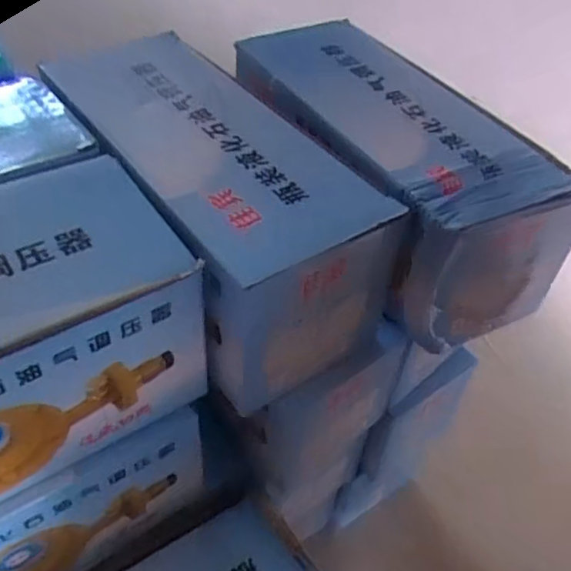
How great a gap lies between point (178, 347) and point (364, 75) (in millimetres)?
169

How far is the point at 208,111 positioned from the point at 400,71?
0.10 meters

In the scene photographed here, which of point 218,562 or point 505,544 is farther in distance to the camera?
point 505,544

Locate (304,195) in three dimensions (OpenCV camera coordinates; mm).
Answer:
(7, -34, 226)

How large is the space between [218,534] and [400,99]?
0.22 m

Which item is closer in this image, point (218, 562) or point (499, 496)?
point (218, 562)

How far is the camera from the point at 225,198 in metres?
0.22

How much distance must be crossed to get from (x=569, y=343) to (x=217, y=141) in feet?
1.58

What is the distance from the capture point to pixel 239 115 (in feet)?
0.86

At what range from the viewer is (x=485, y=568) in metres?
0.41

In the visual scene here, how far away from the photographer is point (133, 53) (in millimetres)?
305

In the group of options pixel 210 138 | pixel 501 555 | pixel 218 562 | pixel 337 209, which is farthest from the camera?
pixel 501 555

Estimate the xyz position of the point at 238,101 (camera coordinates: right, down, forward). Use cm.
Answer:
(-2.1, -8.2, 27.0)

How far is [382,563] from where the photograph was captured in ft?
1.31

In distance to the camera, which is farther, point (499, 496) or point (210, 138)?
point (499, 496)

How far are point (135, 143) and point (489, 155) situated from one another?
0.15 meters

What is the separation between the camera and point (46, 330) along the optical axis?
0.17 m

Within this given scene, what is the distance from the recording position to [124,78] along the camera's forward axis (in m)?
0.28

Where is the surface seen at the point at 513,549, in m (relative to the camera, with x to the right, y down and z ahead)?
(0.165, 0.191, 0.434)

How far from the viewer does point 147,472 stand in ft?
0.81

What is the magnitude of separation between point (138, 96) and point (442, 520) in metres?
0.36

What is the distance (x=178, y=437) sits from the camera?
247mm

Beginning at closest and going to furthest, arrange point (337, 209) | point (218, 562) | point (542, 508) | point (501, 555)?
point (337, 209), point (218, 562), point (501, 555), point (542, 508)
